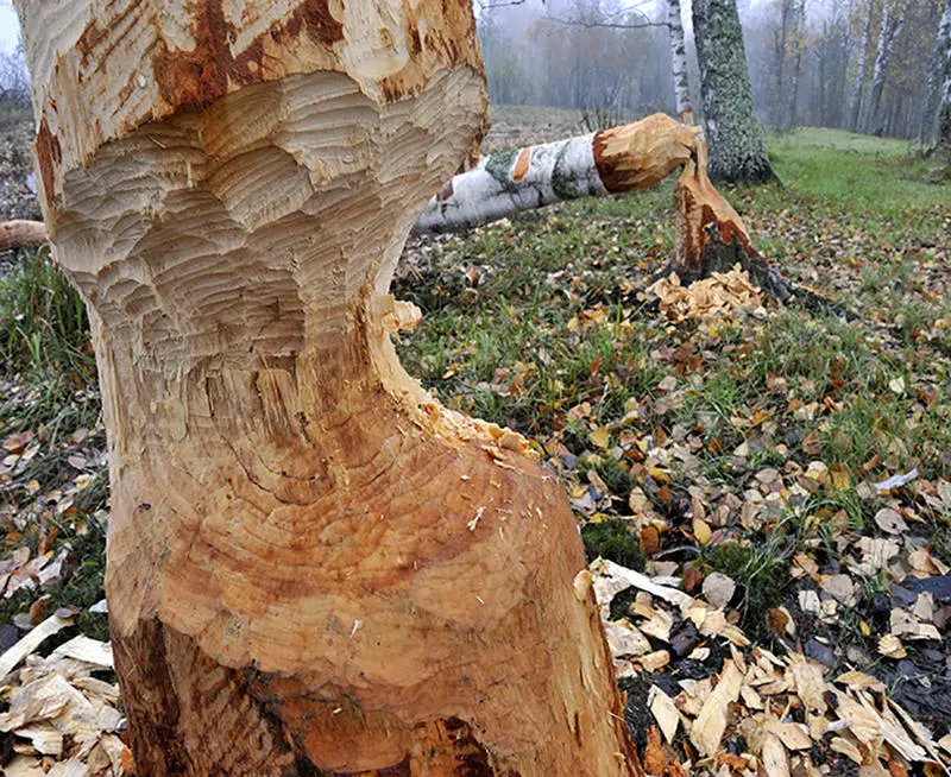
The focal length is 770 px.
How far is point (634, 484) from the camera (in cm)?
202.1
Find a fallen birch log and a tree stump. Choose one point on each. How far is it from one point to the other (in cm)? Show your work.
Fallen birch log: pixel (561, 172), depth: about 292.1 cm
Tree stump: pixel (713, 233), depth: about 302.3 cm
Difference across the image: about 64.2 cm
Depth difference = 302.3 - 292.1 = 10.2 cm
Total distance = sqrt(difference across the image^2 + depth difference^2) = sqrt(64.2^2 + 10.2^2) = 65.0 cm
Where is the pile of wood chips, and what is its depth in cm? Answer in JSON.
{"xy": [709, 296], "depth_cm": 289.4}
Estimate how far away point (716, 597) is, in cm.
172.8
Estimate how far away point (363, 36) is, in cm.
99.8
